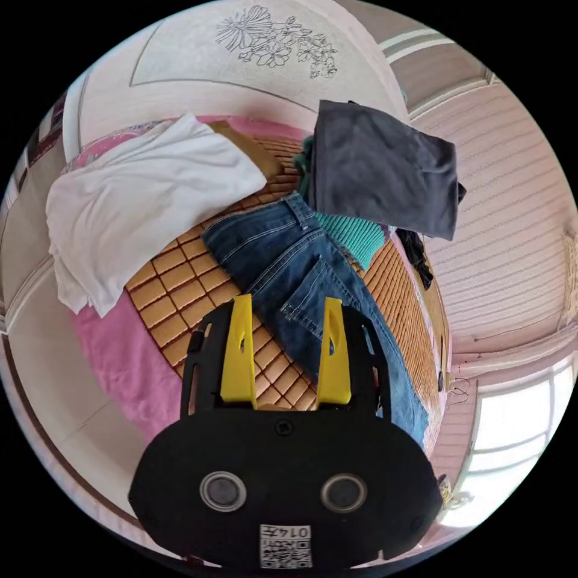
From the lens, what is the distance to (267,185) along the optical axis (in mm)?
341

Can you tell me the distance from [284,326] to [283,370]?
74mm

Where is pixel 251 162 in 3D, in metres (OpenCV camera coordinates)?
(-0.074, -0.254, 0.261)

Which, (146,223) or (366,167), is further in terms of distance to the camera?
(366,167)

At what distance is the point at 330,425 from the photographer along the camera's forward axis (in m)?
0.046

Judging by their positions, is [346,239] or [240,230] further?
[346,239]

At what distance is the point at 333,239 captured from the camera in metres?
0.362

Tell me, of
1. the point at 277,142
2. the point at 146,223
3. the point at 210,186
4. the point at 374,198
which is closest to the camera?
the point at 146,223

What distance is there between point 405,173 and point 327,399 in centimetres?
42.5

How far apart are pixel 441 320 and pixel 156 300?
200.5cm

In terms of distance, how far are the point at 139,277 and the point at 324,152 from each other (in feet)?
1.218

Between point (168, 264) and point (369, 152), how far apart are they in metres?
0.411

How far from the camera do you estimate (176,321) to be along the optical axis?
0.188 metres

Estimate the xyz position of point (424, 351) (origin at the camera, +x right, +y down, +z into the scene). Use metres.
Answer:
(0.751, 0.313, 0.740)

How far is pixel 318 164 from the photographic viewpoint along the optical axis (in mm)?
269

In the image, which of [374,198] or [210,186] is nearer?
[210,186]

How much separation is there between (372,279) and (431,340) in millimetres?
880

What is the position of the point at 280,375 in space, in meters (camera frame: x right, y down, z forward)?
(-0.015, 0.127, 0.251)

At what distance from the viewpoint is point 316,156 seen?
258 mm

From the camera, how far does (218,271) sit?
23.8cm

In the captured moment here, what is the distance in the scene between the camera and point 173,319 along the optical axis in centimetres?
18.6

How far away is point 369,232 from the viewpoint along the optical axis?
37.7cm

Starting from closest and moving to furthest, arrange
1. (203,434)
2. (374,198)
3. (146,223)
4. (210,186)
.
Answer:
(203,434), (146,223), (210,186), (374,198)
